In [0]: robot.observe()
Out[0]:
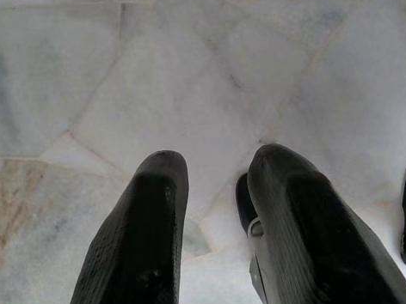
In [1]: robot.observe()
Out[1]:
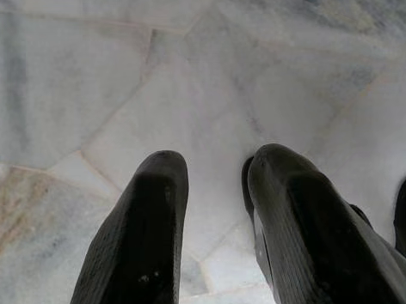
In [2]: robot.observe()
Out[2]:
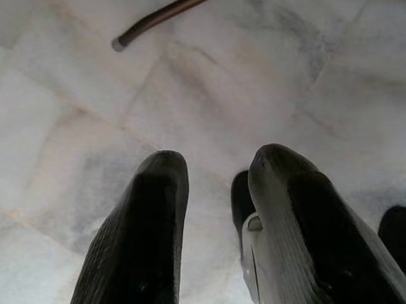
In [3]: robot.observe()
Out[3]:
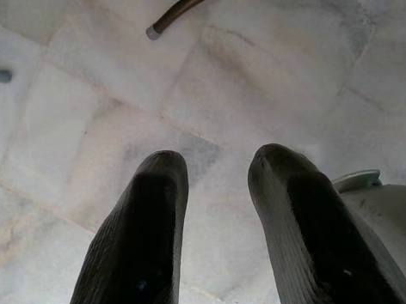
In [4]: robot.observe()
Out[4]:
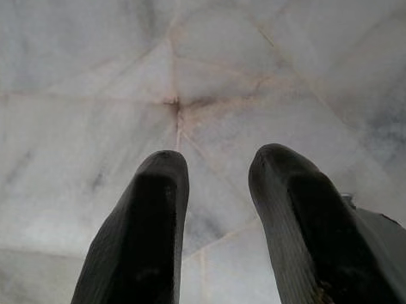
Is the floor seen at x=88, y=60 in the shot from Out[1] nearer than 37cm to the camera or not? No.
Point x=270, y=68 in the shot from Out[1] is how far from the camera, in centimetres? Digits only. 66.3
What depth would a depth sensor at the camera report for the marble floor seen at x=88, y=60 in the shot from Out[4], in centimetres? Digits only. 71.8
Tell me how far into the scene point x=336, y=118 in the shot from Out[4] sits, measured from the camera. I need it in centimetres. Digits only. 66.4
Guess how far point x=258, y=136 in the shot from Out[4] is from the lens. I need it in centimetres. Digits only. 67.8
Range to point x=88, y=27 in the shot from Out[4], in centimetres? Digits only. 72.2
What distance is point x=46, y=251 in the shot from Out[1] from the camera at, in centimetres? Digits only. 69.9
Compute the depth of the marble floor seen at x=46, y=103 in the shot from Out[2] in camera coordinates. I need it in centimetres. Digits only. 70.0
